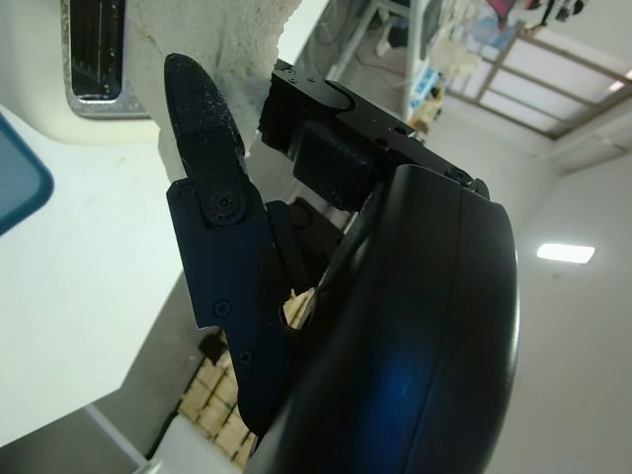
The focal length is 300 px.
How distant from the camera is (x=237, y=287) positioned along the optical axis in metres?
0.071

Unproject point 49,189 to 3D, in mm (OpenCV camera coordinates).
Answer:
(-286, -48, 328)

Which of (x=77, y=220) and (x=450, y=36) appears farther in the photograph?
(x=450, y=36)

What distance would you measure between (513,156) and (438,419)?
4555 millimetres

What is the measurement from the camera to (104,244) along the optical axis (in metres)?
0.443

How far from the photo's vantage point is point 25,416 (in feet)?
1.593

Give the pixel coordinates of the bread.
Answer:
(212, 40)

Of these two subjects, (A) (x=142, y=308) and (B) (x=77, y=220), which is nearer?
(B) (x=77, y=220)

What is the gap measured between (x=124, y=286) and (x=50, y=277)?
5.52 inches

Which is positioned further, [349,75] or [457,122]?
[457,122]

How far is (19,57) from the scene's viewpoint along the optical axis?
14.4 cm

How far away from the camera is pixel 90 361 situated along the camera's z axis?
561 mm

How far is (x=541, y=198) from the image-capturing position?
11.500 feet

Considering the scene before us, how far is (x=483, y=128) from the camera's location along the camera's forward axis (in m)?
3.861

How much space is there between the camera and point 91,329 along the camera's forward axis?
20.42 inches

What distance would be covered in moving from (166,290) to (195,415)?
3262 millimetres

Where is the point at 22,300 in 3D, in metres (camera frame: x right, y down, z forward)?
(-0.370, 0.090, 0.379)

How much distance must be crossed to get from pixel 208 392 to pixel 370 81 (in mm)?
3426
